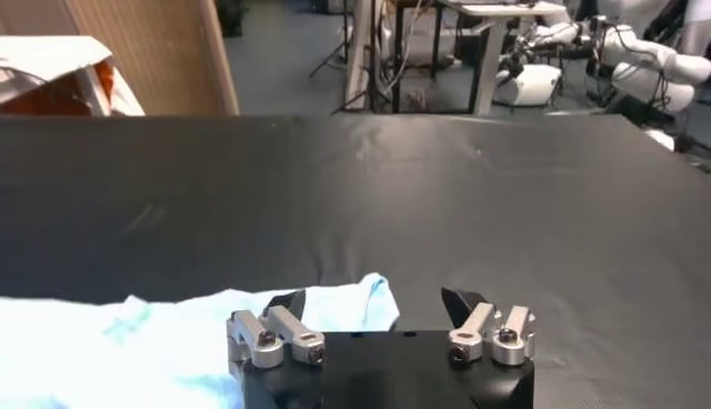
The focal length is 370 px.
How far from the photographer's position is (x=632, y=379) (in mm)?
227

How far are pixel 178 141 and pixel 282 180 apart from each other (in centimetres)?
18.5

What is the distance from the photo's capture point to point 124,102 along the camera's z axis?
1.143 m

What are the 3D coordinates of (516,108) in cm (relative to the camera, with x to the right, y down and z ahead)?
(111.3, -72.3, 256.3)

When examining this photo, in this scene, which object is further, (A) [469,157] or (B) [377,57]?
(B) [377,57]

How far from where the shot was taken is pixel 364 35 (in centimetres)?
220.6

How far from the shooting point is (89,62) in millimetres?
988

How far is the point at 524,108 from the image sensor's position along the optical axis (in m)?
2.574

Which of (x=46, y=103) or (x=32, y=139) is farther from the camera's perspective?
(x=46, y=103)

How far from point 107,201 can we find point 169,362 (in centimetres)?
24.4

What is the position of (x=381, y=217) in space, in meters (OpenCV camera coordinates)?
(0.023, 0.006, 0.357)

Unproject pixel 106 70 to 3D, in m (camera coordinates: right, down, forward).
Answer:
(-0.749, -0.418, 1.077)

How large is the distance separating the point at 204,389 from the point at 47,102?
4.043ft

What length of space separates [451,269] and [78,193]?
0.400 meters

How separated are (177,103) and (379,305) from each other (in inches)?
75.73

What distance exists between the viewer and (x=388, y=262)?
0.310 m

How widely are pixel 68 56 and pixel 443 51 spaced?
331.6 cm

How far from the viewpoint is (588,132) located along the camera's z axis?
1.621 ft

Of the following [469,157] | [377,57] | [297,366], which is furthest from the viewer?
[377,57]

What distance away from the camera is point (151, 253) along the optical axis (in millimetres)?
322

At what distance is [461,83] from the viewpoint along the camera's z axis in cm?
302.7

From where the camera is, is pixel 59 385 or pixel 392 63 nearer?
pixel 59 385

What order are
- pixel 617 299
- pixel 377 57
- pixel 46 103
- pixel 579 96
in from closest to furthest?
pixel 617 299, pixel 46 103, pixel 377 57, pixel 579 96
